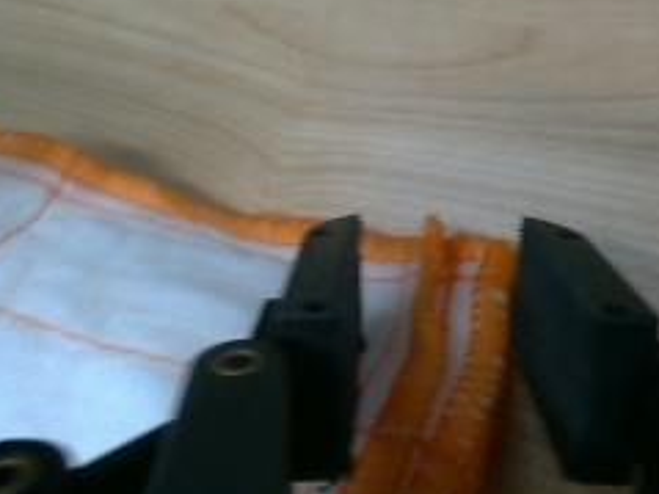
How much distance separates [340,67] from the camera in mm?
157

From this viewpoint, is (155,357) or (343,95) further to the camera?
(343,95)

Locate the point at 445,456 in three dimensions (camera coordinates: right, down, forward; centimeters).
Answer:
(1.7, 3.0, 8.5)

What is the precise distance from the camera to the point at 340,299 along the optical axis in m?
0.074

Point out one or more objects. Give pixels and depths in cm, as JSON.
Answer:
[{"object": "cloth", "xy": [75, 285], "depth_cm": 11.4}]

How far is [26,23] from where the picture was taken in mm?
234

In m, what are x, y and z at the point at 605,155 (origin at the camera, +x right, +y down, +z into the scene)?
(0.056, -0.019, 0.118)

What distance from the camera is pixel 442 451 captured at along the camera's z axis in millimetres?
85

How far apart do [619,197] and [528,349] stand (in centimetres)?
4.5

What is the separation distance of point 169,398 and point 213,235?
3.6 centimetres

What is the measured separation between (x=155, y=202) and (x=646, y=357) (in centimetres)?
10.0

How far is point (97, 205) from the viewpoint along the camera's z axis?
0.128 meters

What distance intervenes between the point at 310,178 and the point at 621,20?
8.0 centimetres

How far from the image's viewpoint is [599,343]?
6.7 centimetres

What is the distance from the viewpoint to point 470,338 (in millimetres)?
94

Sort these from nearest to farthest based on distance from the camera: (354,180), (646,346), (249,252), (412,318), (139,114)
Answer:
(646,346)
(412,318)
(249,252)
(354,180)
(139,114)

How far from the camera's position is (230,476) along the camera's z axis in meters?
0.053

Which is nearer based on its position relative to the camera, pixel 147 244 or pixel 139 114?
pixel 147 244
